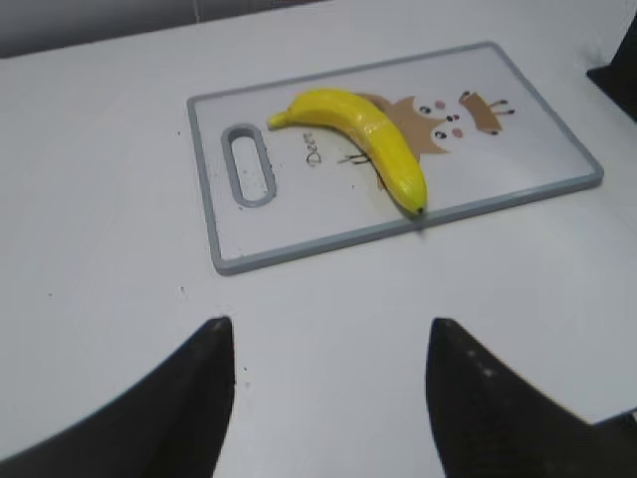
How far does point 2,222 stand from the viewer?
1.425 feet

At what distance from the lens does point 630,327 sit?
0.36 meters

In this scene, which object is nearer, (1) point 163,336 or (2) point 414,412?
(2) point 414,412

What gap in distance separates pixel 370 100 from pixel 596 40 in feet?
0.96

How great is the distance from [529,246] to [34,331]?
0.40 metres

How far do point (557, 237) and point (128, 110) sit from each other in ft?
1.43

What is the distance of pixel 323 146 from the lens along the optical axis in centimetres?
47.6

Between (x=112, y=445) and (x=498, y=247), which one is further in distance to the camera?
(x=498, y=247)

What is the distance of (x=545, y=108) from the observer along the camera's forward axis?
0.51 meters

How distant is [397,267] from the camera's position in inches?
15.75

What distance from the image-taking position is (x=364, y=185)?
446 mm

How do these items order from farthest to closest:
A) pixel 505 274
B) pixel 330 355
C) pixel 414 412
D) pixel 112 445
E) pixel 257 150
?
pixel 257 150 → pixel 505 274 → pixel 330 355 → pixel 414 412 → pixel 112 445

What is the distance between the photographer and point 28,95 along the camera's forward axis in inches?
21.21

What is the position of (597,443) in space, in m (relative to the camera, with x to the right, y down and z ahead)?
(0.039, 0.031, 0.069)

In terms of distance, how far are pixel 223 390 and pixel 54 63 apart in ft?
1.93

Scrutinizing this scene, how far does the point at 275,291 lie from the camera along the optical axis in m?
0.39

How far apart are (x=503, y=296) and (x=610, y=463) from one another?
336 mm

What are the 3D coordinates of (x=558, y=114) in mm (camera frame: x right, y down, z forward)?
(245, -110, 505)

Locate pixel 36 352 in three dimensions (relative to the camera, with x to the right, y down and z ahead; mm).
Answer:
(-207, 95, 362)

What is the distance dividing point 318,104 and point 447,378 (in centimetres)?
40.1

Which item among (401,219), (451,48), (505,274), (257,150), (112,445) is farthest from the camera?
(451,48)

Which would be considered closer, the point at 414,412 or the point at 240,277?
the point at 414,412

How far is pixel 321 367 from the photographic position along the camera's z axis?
1.147 feet
